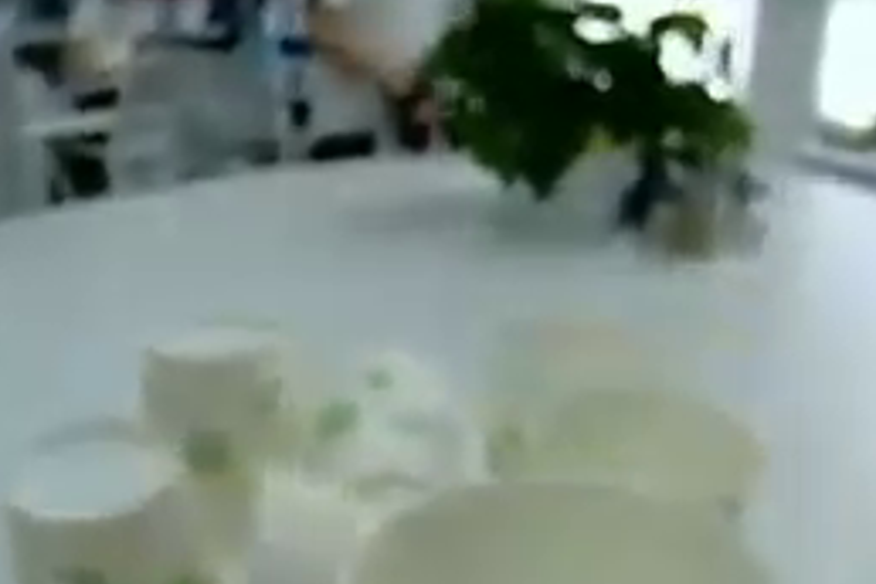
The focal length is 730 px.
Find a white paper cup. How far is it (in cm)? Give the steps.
Location: (657, 443)
Endpoints: (538, 424), (762, 464)
Apparent span = √((762 − 538)² + (464 − 424)²) = 228 px
True span ≈ 6.9 cm
Distance = focal length × true span / apparent span = 730 × 6.9 / 228 = 22.1 cm
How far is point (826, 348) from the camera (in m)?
0.553
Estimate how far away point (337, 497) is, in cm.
20.4
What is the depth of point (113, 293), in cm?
54.5
